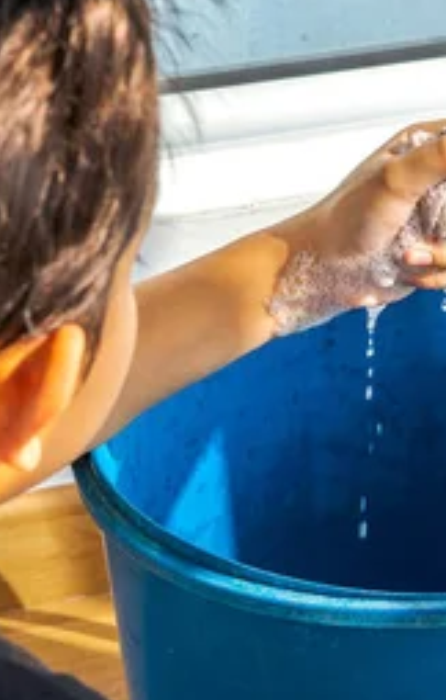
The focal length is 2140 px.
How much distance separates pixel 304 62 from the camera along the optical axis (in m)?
1.51

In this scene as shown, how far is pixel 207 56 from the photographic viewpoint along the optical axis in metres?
1.49

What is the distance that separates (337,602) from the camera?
0.96m

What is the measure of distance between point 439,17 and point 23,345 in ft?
3.06

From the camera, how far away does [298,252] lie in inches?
41.6

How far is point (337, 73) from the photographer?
1.51 metres

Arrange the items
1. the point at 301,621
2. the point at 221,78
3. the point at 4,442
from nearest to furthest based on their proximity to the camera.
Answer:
the point at 4,442
the point at 301,621
the point at 221,78

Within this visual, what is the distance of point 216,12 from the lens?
4.88 ft

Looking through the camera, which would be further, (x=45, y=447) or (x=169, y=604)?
(x=169, y=604)

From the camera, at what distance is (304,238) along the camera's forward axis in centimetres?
106

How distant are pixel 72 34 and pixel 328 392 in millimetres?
672

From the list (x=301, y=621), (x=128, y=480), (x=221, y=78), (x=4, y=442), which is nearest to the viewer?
(x=4, y=442)

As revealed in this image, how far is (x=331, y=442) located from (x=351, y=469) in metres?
0.03

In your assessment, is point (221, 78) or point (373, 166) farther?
point (221, 78)

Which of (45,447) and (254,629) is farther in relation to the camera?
(254,629)

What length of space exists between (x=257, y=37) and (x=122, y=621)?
0.54 metres

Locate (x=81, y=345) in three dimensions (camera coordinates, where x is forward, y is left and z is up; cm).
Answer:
(69, 5, 0)

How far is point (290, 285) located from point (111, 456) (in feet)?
0.43

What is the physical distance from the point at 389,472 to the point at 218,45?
1.15ft

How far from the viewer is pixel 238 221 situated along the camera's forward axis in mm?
1419

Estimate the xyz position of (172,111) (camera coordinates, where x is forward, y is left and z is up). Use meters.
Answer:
(1.53, 0.04, 0.17)

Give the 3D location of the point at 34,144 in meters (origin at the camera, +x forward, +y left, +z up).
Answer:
(0.62, 0.05, 0.06)

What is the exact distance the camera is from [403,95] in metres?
1.50
